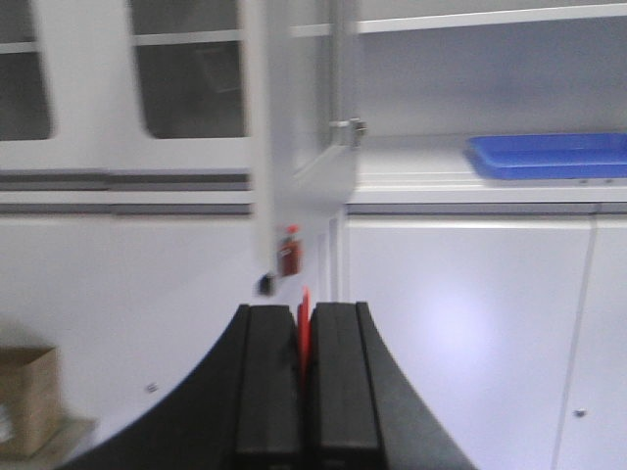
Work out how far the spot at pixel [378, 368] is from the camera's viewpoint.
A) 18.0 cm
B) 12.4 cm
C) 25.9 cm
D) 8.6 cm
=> D) 8.6 cm
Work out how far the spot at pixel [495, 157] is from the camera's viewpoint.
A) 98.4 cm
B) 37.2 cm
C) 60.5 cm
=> A) 98.4 cm
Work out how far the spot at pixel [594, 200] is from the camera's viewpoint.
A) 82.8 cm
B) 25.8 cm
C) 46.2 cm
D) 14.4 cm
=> A) 82.8 cm
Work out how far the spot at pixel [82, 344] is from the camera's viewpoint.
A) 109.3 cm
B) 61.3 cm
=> A) 109.3 cm
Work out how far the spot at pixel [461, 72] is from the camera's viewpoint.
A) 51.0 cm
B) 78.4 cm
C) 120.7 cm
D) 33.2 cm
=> C) 120.7 cm
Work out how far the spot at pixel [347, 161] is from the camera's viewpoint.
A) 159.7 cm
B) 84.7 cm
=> B) 84.7 cm
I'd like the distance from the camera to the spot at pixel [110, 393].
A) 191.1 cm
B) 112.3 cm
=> B) 112.3 cm
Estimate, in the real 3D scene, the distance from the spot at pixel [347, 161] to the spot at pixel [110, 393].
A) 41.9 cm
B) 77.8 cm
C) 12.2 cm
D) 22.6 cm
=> B) 77.8 cm
